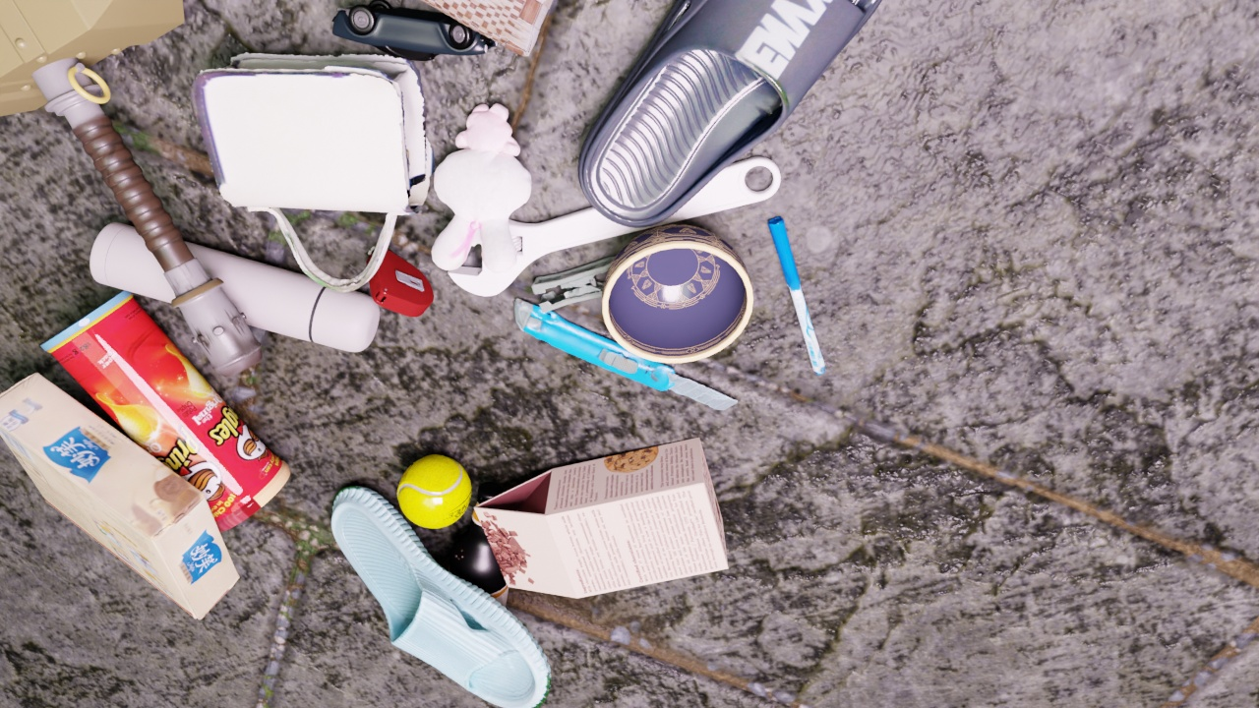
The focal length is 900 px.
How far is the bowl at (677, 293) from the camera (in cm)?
69.2
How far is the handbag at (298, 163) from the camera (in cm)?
67.6
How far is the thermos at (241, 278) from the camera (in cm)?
74.3
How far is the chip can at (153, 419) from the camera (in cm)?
79.3
